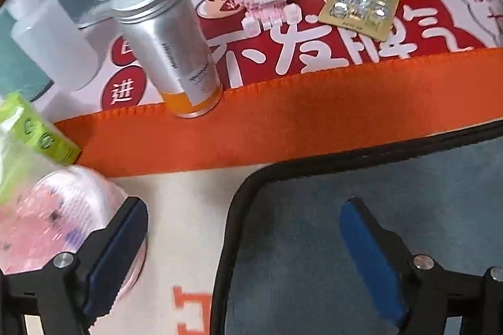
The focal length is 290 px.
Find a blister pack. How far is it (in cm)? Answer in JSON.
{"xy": [366, 3], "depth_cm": 26.7}
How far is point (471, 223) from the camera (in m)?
0.147
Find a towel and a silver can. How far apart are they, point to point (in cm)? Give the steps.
Towel: pixel (432, 220), depth ≈ 15.6 cm
Silver can: pixel (171, 46), depth ≈ 18.3 cm
Offset across the image ≈ 20.8 cm
Depth offset = 18.3 - 15.6 = 2.7 cm
Total distance = √(offset across the image² + depth offset²) = √(20.8² + 2.7²) = 21.0 cm
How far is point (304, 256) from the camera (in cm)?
16.6
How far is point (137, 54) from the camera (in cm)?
18.9
